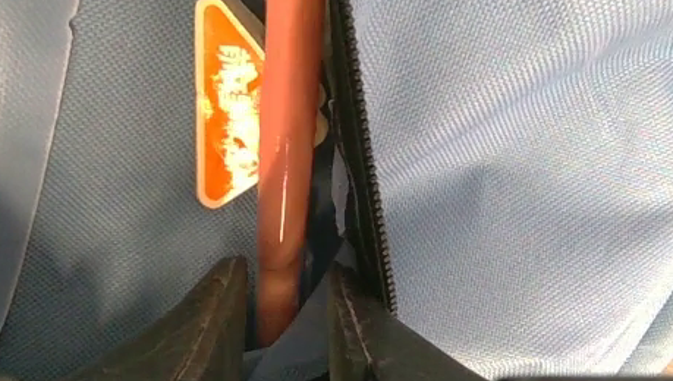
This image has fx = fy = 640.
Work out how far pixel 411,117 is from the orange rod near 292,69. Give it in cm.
My estimate is 3.4 cm.
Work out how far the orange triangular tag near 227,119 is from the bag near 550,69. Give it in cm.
My estimate is 7.0 cm.
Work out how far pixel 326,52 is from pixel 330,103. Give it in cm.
My estimate is 1.2 cm.
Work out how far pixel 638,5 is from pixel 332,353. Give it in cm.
My estimate is 9.5 cm.
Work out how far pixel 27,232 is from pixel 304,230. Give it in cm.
My estimate is 6.2 cm.
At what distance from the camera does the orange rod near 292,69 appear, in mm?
The camera is 116 mm from the orange rod near 292,69.
